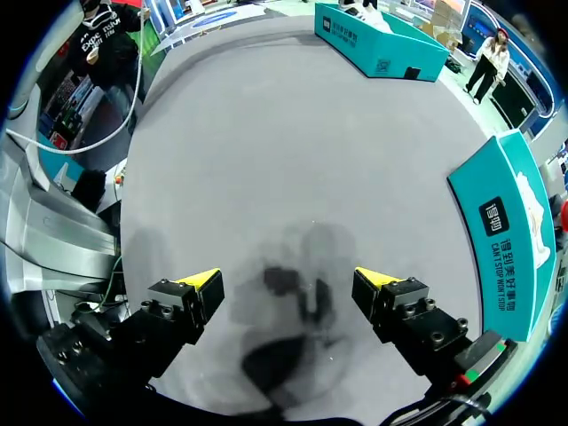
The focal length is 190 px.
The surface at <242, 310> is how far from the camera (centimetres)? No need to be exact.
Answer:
21
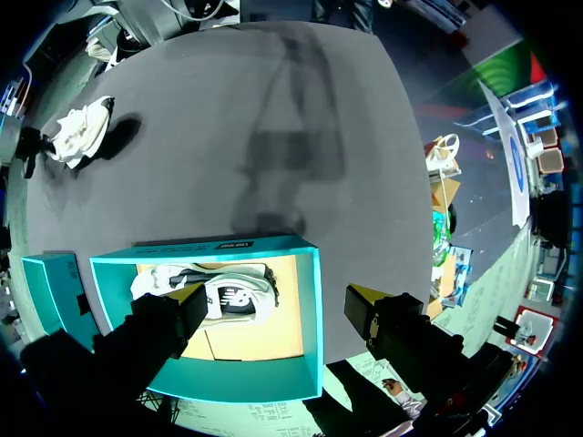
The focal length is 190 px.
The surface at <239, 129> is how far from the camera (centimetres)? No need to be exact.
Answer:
35
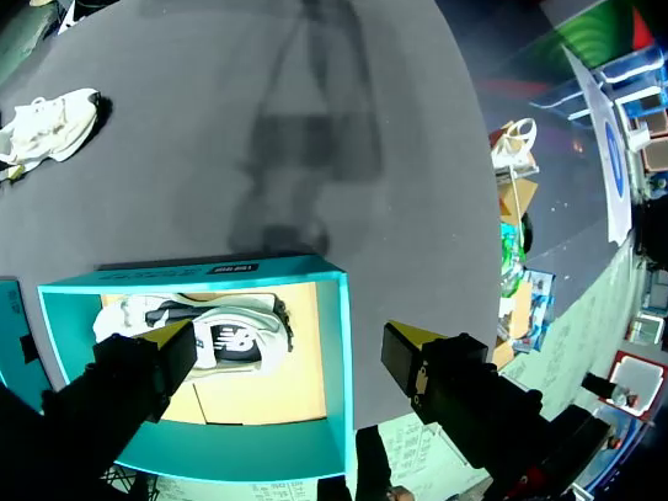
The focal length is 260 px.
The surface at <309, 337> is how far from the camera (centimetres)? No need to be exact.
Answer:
37
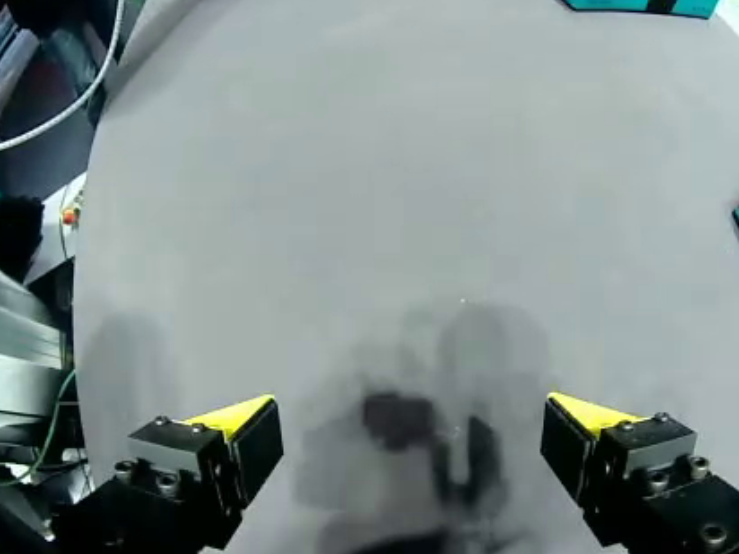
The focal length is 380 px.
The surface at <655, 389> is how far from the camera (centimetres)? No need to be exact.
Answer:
20
